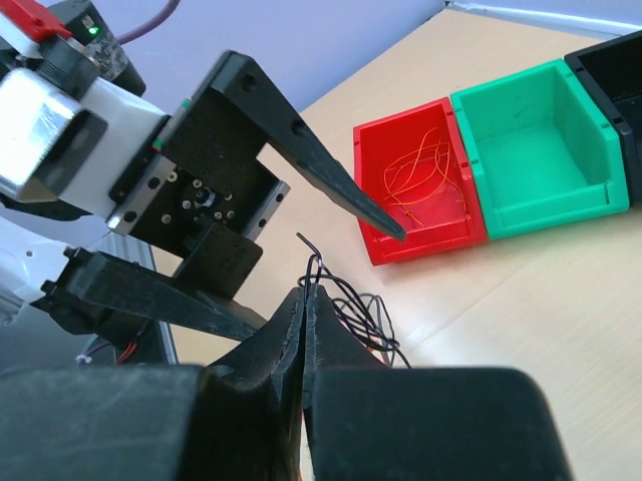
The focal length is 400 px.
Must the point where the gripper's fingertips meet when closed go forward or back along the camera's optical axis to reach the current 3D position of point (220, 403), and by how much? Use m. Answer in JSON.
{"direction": "back", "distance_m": 0.112}

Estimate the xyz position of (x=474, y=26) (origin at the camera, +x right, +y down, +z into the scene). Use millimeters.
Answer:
(262, -374, 675)

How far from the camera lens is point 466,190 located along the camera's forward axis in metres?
0.38

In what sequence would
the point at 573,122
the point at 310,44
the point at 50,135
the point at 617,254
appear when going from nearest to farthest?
the point at 50,135
the point at 617,254
the point at 573,122
the point at 310,44

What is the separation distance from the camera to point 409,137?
50.0cm

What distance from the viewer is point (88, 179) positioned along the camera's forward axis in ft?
0.58

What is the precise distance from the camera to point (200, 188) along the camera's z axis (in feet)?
0.72

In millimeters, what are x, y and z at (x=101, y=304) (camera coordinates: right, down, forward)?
(-100, 27, 177)

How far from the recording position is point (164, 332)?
20.77 inches

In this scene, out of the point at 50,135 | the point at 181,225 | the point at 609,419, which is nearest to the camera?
the point at 50,135

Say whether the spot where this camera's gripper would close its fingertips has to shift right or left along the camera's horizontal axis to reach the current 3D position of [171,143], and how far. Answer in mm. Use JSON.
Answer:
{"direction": "left", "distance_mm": 66}

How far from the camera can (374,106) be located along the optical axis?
2.137 ft

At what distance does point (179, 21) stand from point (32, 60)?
580mm

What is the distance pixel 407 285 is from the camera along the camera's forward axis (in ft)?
1.40

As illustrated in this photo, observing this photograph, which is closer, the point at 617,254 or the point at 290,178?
the point at 617,254

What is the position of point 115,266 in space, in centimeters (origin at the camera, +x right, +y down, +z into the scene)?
(-9.3, 1.0, 17.7)

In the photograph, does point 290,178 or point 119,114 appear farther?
point 290,178

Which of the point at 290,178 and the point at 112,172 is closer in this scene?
the point at 112,172

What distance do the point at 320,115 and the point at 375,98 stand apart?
0.10 meters

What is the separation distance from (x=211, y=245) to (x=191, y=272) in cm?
1.9

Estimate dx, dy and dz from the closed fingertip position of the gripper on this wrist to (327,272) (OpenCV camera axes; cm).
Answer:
(1.1, 1.5, 32.8)

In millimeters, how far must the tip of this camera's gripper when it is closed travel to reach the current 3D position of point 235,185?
99

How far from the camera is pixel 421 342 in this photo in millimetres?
381

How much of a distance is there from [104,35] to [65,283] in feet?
1.09

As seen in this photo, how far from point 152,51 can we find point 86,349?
1.559 ft

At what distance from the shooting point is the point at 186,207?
217 mm

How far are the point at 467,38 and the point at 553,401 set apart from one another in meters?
0.59
